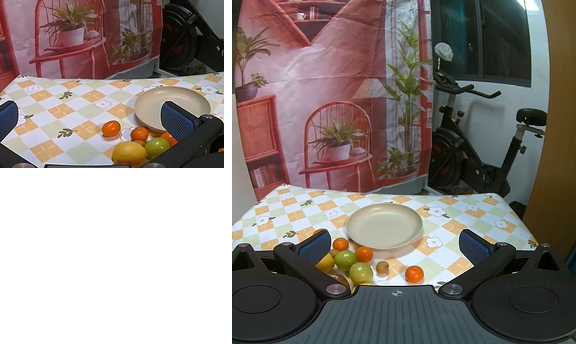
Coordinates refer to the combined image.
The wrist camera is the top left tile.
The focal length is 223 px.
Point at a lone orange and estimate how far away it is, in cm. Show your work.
Position in the image: (111, 128)
Edge pixels: (102, 133), (120, 124)
Apparent size = sqrt((120 - 102)**2 + (133 - 124)**2) = 20 px
True size ~ 4.3 cm
Distance from the camera = focal length * true size / apparent size = 223 * 4.3 / 20 = 47.9 cm
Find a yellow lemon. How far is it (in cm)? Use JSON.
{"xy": [129, 151], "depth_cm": 36.3}
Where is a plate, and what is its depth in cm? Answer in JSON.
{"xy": [152, 105], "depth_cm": 55.5}
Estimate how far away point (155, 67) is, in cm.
165.2
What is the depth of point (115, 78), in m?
1.40
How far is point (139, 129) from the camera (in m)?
0.44
